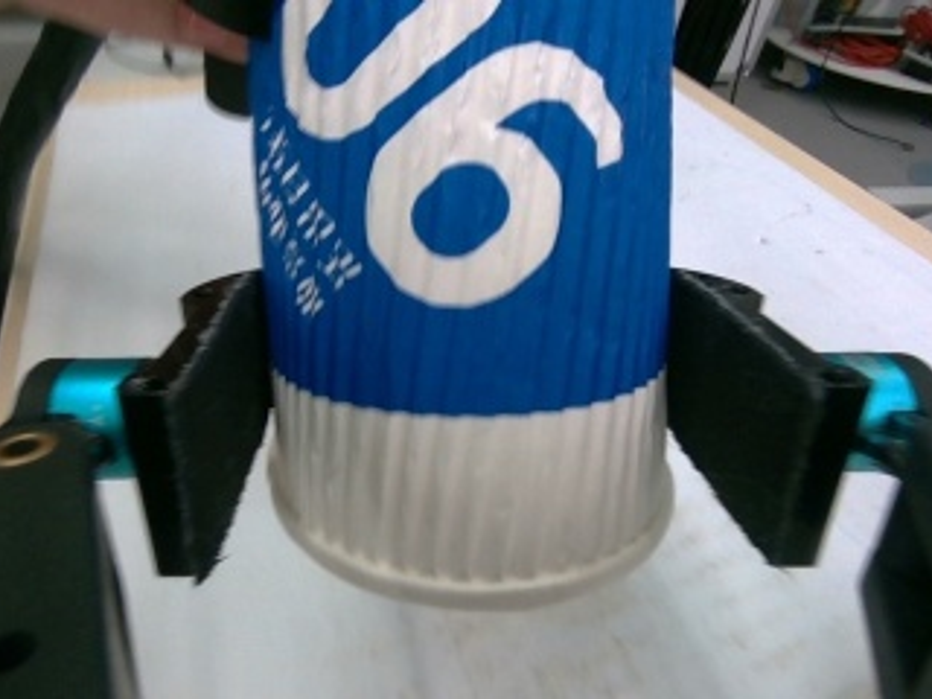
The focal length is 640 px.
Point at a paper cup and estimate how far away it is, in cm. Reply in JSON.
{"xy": [461, 120], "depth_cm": 8.0}
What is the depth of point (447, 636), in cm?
20.2
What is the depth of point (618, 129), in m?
0.08
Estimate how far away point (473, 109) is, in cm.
7.9
